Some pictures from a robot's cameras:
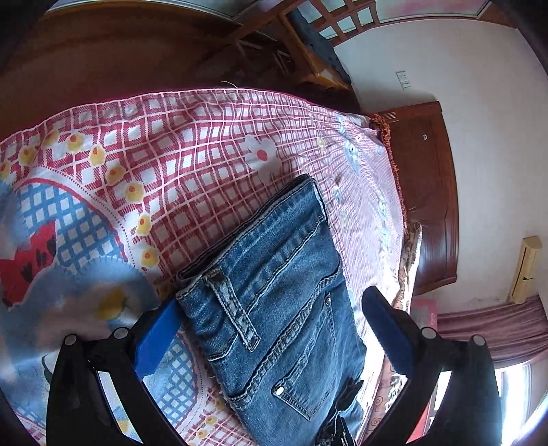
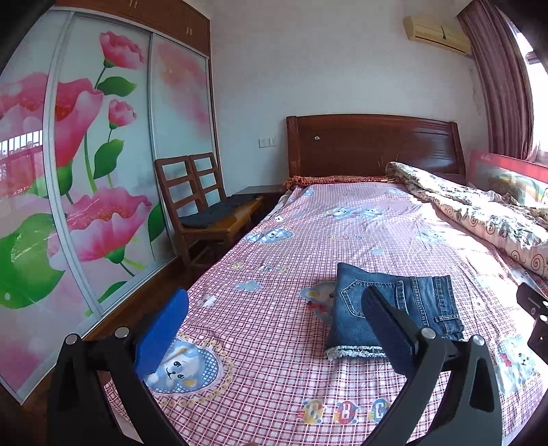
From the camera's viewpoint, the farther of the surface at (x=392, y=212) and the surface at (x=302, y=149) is the surface at (x=302, y=149).
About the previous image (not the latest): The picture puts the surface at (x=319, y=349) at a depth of 7.0 in.
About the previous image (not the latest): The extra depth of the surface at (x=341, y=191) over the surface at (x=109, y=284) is 10.7 in.
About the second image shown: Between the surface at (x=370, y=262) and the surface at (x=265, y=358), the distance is 15.5 in.
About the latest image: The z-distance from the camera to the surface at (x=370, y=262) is 21.6 in.
